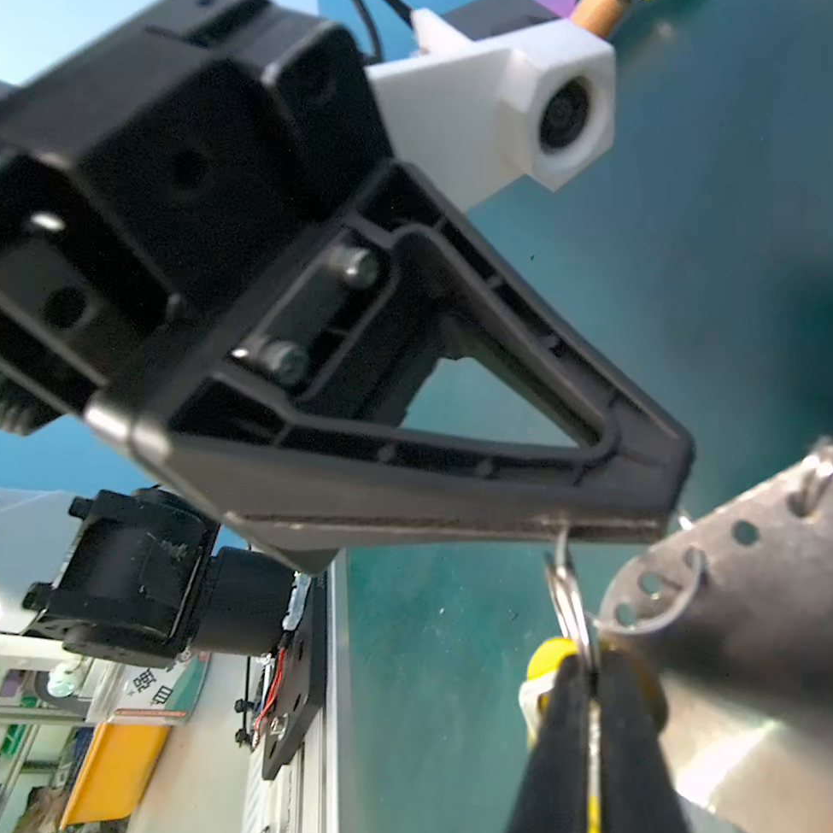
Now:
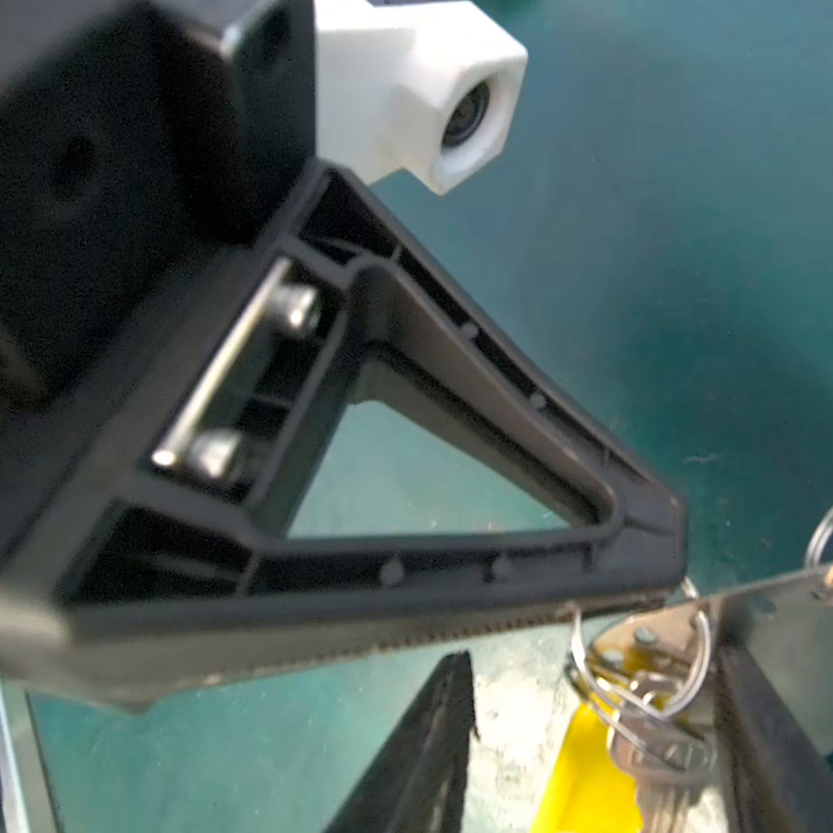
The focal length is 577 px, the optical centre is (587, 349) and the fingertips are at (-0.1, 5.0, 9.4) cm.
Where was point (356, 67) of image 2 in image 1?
[459, 91]
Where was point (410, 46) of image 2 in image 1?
[505, 66]
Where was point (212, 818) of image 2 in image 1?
[420, 734]
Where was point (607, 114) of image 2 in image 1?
[766, 83]
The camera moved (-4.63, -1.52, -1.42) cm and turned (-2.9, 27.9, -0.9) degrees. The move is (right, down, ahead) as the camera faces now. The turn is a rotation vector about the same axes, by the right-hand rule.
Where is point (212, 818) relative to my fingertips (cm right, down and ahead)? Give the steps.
Match in image 1: (420, 734)
Lens distortion: small
Without the rotation = (420, 734) rotated by (2.9, -27.9, 0.9) degrees = (37, 804)
Shift in x = 37 - 212 = -175 px
Pixels from centre = 37 - 587 = -550 px
Depth = (focal length * move right - pixels from centre * move ahead) / shift = (577 * (-4.63) - (-550) * (-1.42)) / (-175) = (-2671.51 - 781) / (-175) = -3452.51 / (-175) = 19.7 cm
Right of the camera ≈ -12.8 cm
Down from the camera ≈ 15.1 cm
Offset = (right, down, depth) - fingertips = (-12.8, 15.1, 19.7) - (-0.1, 5.0, 9.4) = (-12.7, 10.1, 10.3) cm
Between the fingers? no
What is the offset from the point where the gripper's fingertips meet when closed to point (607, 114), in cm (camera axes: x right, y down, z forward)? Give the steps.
Match in image 1: (766, 83)
Lens distortion: small
Without the rotation = (766, 83) rotated by (2.9, -27.9, 0.9) degrees = (483, 56)
Shift in x = 483 - 607 = -124 px
Pixels from centre = 483 - 587 = -104 px
Depth = (focal length * move right - pixels from centre * move ahead) / shift = (577 * (-4.63) - (-104) * (-1.42)) / (-124) = (-2671.51 - 147.68) / (-124) = -2819.19 / (-124) = 22.7 cm
Right of the camera ≈ 0.8 cm
Down from the camera ≈ -8.6 cm
Offset = (right, down, depth) - fingertips = (0.8, -8.6, 22.7) - (-0.1, 5.0, 9.4) = (0.9, -13.6, 13.3) cm
Between the fingers? no
